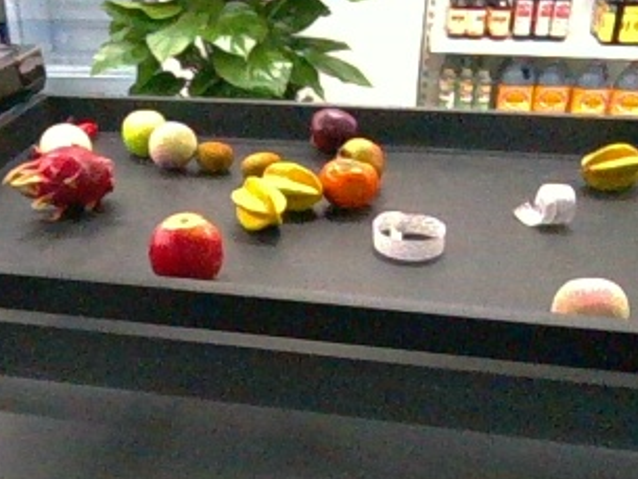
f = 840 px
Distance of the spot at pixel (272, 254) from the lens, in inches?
45.2 in
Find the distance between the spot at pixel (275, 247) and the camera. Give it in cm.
116.1 cm
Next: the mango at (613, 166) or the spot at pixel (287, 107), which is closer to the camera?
The mango at (613, 166)
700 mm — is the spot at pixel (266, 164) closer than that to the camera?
No
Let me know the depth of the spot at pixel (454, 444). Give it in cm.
77.0 cm
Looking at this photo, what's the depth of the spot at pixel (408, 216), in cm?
119.5 cm
